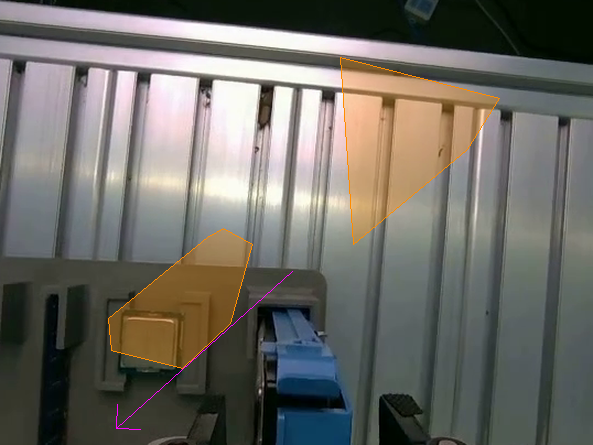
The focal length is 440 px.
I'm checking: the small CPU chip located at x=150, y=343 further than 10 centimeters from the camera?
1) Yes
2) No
1
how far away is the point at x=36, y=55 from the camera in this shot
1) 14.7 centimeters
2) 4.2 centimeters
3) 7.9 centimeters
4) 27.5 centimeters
4
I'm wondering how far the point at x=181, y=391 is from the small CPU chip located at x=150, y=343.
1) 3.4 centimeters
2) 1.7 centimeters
1
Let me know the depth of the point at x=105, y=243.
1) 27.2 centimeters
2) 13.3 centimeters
1
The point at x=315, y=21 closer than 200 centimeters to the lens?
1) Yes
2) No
1
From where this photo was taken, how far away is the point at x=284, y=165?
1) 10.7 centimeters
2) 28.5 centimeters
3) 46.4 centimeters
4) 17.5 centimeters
2
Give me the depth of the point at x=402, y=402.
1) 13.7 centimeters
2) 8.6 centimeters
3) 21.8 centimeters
1
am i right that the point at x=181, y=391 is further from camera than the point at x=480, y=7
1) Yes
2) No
2
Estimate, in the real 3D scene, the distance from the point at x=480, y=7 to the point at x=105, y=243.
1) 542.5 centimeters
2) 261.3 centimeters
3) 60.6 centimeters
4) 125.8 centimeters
4
